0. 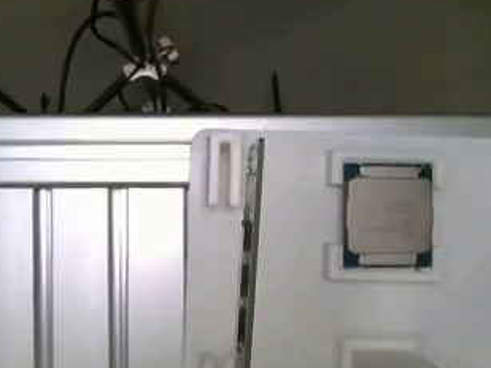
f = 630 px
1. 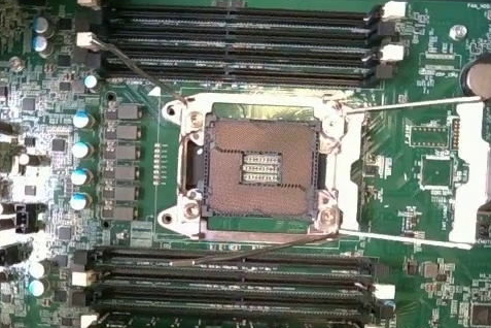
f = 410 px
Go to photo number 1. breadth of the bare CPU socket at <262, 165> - 6 centimeters
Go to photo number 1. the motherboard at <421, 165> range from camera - 21 centimeters
